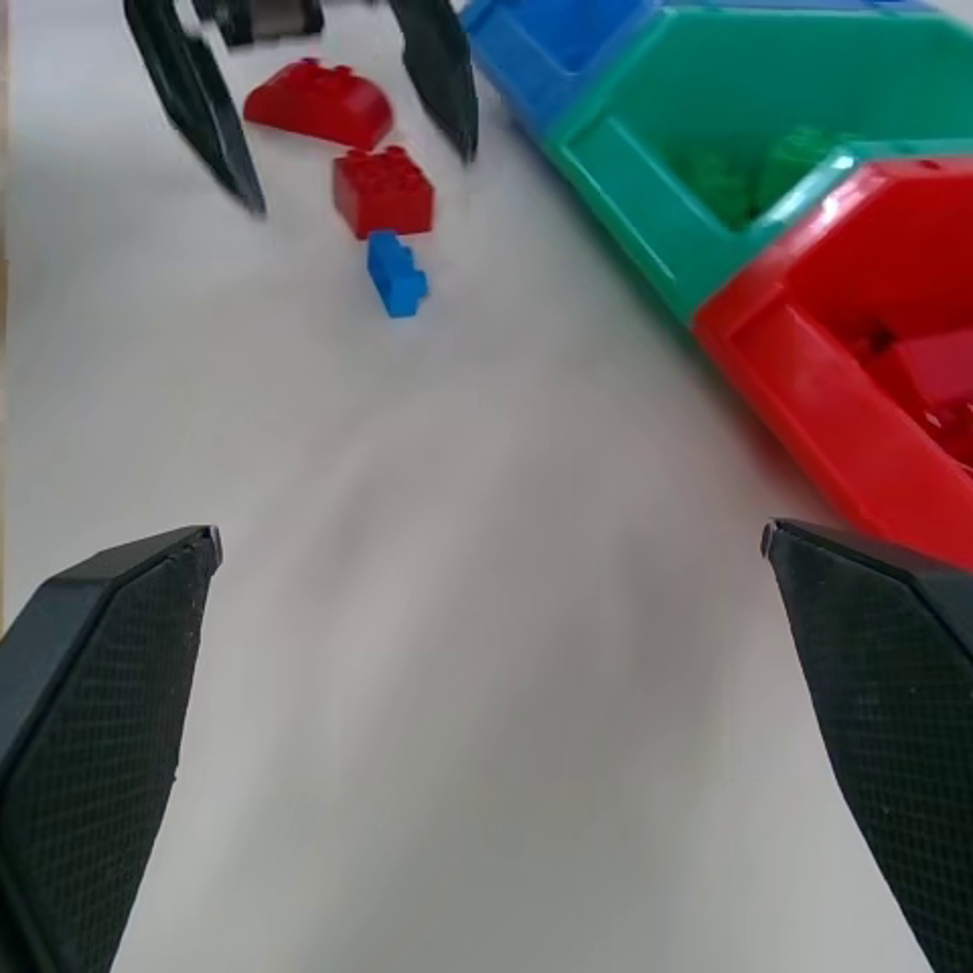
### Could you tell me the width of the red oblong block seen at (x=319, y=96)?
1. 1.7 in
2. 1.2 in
2.

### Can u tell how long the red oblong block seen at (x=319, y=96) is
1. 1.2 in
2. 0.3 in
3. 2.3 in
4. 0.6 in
3.

